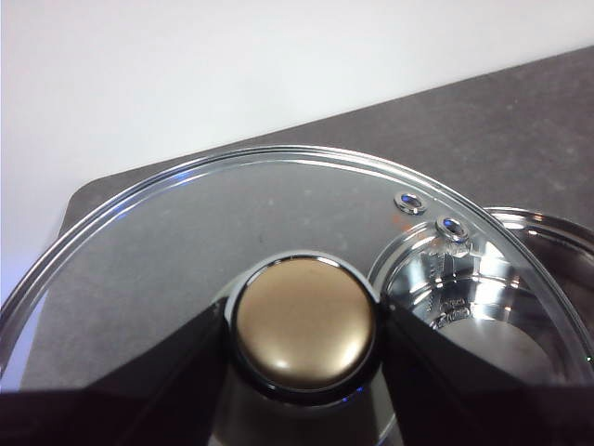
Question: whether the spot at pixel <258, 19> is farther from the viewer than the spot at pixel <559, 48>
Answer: No

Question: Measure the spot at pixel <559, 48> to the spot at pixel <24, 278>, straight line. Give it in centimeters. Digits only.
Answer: 101.9

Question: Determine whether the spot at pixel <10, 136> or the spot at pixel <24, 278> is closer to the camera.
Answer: spot at pixel <24, 278>

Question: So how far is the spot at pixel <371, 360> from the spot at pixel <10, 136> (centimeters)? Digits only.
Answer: 85.2

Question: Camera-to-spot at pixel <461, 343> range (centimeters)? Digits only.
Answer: 27.4

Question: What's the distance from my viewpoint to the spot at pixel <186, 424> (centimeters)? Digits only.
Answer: 9.0

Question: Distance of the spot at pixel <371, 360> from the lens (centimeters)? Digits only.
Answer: 10.5

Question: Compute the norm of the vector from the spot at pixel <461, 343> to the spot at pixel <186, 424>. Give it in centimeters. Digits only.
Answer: 22.6

